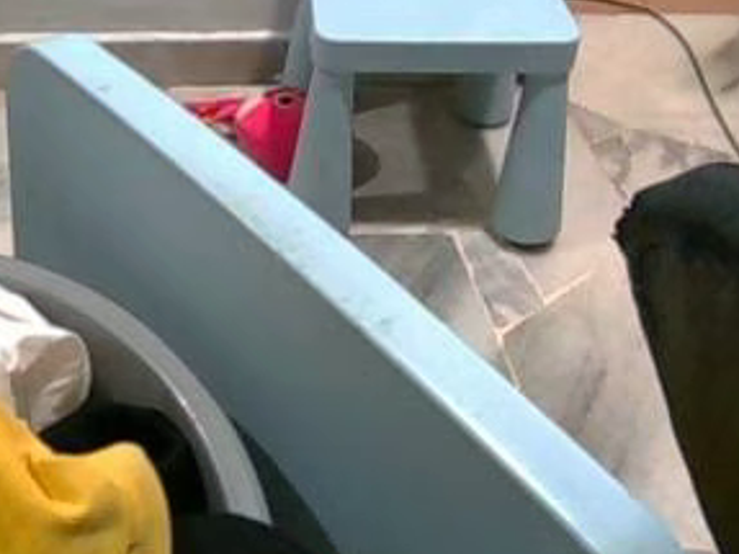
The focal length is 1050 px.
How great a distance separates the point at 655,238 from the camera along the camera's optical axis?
0.339 feet

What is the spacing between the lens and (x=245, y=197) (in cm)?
40.8

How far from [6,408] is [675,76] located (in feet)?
4.863

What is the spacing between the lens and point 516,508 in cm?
33.8

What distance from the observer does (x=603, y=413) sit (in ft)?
3.956

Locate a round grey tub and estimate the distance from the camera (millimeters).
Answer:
(199, 418), 408 millimeters

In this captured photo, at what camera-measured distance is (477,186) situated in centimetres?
143.3

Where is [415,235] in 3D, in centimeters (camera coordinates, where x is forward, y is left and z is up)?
(135.5, -5.4, 5.4)

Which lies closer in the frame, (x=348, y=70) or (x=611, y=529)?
(x=611, y=529)

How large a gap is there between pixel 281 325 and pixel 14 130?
8.26 inches

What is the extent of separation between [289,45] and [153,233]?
104.0 centimetres

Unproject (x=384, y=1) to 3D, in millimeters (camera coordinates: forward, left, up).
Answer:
(1209, -17, 320)

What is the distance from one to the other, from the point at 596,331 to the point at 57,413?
96.9 centimetres

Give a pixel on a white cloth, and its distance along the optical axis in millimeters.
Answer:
[6, 338], 365 millimeters

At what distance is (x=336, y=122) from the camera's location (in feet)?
3.992

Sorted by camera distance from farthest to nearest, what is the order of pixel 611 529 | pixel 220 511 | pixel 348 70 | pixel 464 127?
1. pixel 464 127
2. pixel 348 70
3. pixel 220 511
4. pixel 611 529

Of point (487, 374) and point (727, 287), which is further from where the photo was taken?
point (487, 374)

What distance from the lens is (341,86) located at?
119.1 cm

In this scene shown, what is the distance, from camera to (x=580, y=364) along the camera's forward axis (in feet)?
4.088
